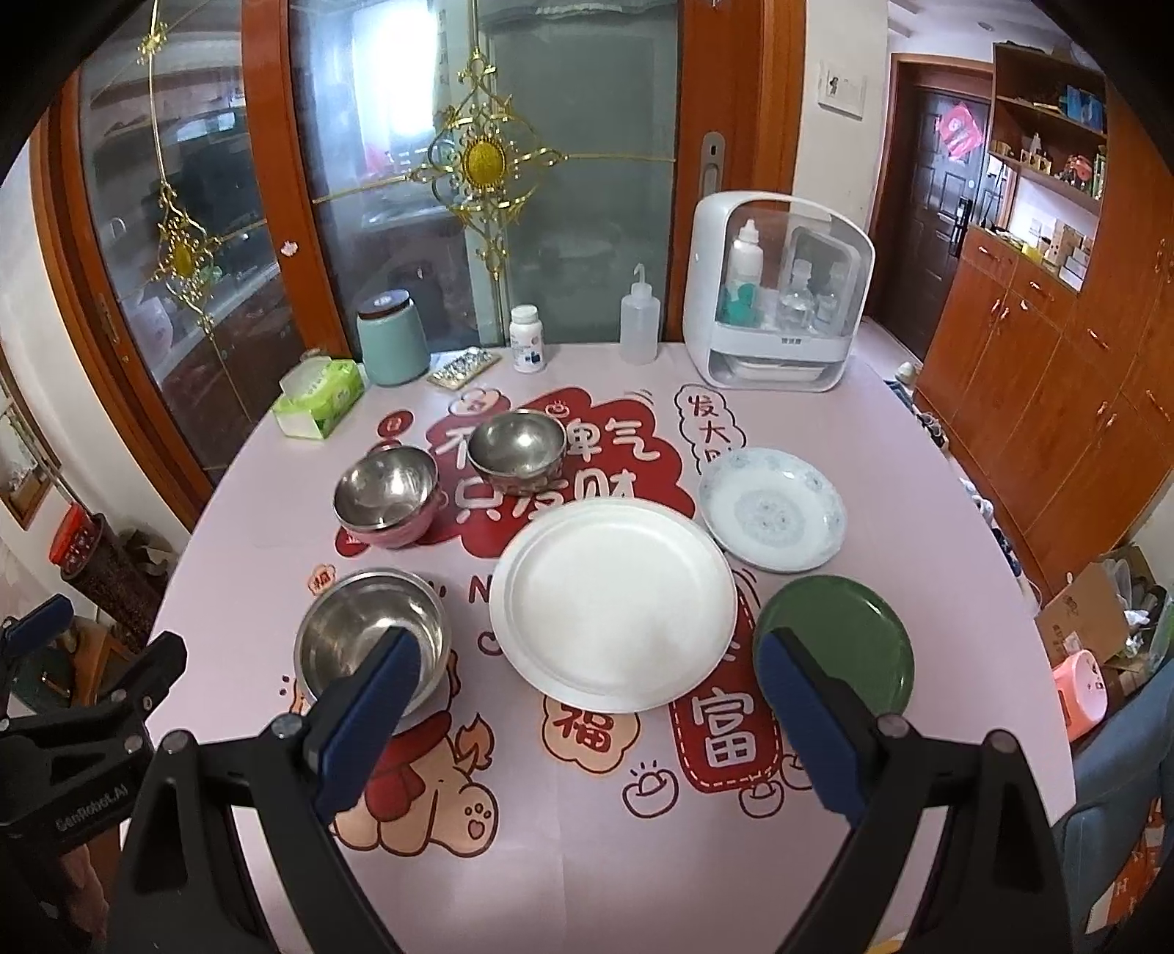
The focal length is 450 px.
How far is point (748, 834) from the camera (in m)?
0.269
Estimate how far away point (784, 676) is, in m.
0.097
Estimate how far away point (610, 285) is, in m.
0.716
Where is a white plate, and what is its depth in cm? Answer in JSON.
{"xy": [613, 597], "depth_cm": 42.2}
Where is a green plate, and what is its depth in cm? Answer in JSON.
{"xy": [853, 634], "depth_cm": 37.1}
